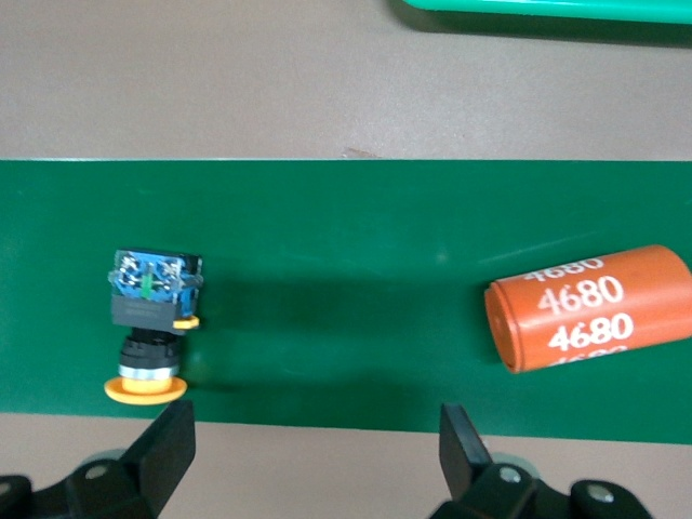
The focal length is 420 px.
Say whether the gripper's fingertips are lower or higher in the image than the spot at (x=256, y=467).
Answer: higher
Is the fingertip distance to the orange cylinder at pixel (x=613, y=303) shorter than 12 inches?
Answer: yep
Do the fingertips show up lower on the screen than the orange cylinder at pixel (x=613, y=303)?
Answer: yep
